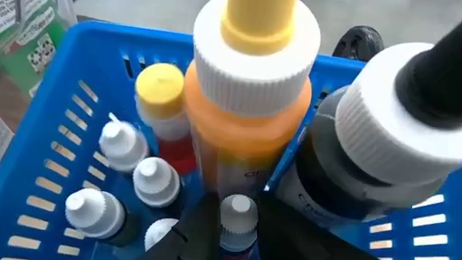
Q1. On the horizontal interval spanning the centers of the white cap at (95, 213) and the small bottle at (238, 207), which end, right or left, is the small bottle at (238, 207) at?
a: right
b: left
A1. a

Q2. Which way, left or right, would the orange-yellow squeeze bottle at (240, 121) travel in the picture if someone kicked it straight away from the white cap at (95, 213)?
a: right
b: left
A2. a

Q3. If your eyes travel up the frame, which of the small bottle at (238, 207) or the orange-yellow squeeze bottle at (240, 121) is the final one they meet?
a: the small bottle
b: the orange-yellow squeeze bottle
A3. b

